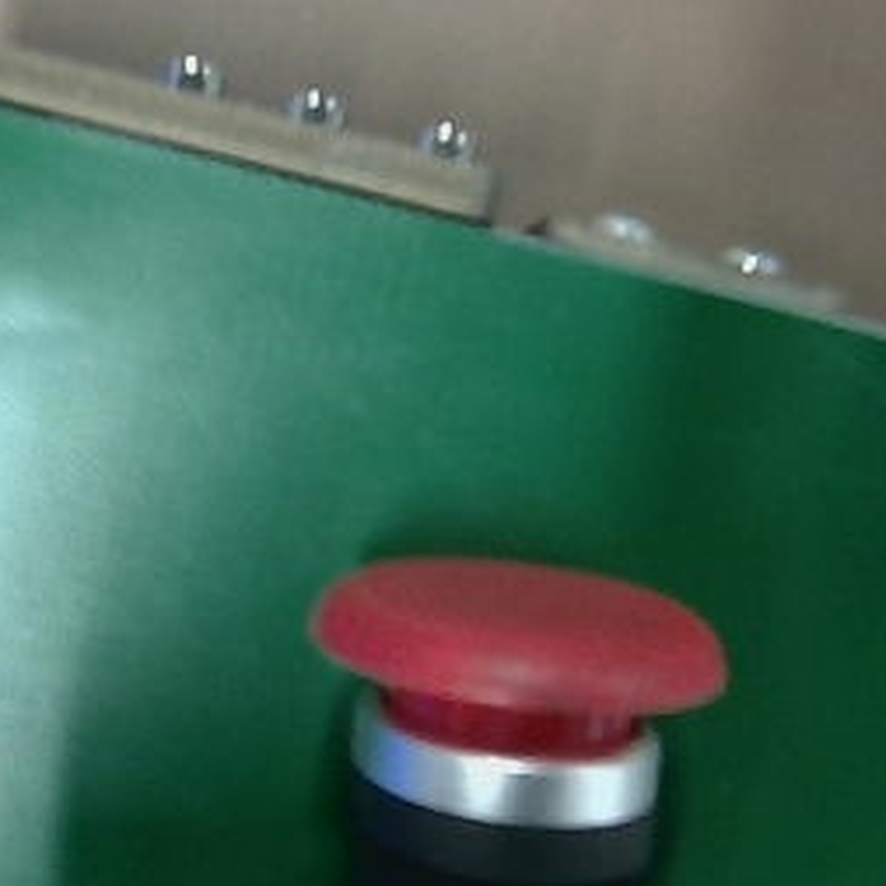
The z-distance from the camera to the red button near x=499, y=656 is 16.0 cm.
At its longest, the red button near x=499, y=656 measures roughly 4.3 cm.
